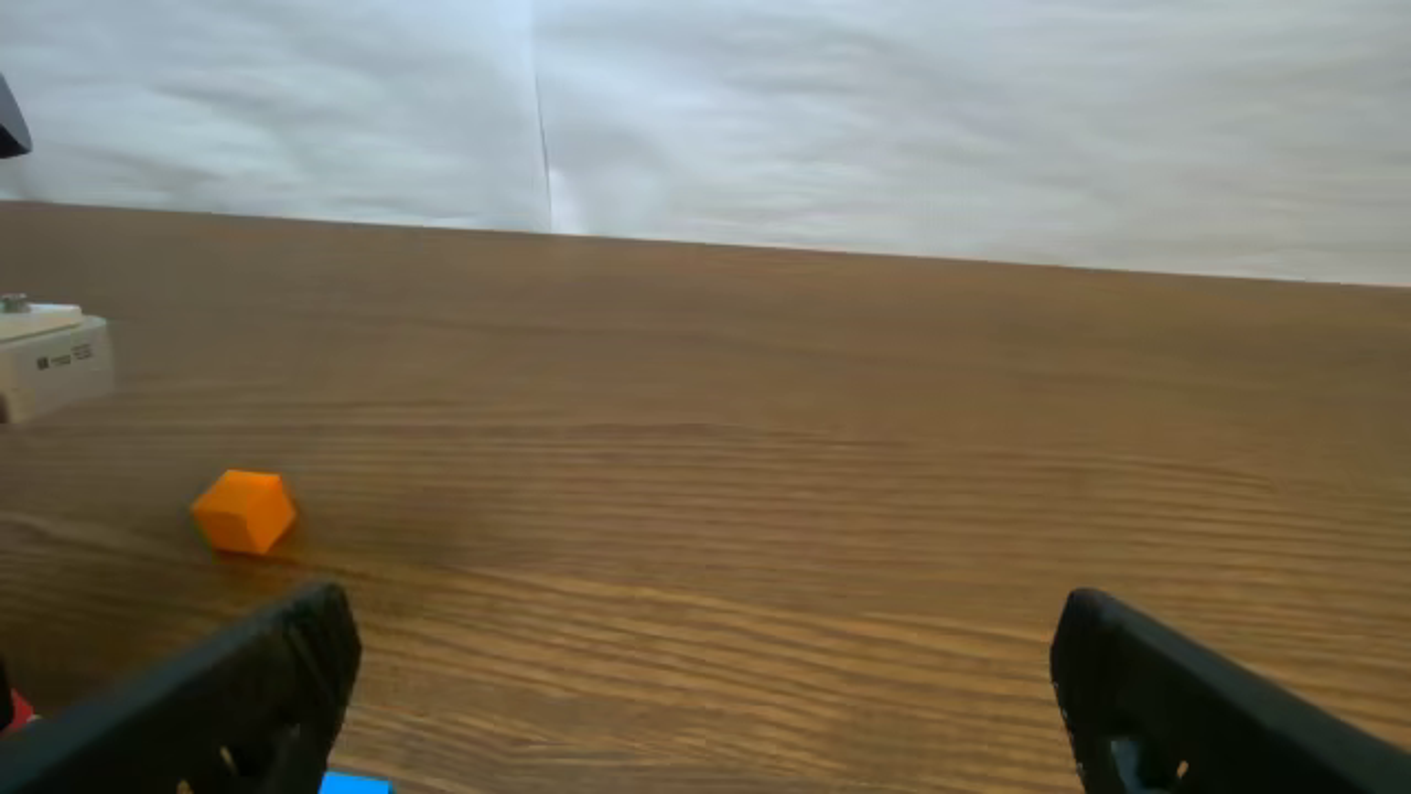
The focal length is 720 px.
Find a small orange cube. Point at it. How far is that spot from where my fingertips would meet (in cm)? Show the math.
Where the fingertips would meet: at (704, 626), depth ≈ 9.9 cm
Small orange cube: at (243, 510), depth ≈ 31.8 cm
Forward = object depth − fingertip depth = 31.8 − 9.9 = 21.9 cm
Right of the fingertips ≈ -20.4 cm
Down from the fingertips ≈ 1.6 cm
Straight-line distance = √(forward² + right² + down²) = √(21.9² + (-20.4)² + 1.6²) = 30.0 cm
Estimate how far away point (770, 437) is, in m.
0.40
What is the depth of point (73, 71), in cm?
63.0
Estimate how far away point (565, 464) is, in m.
0.39
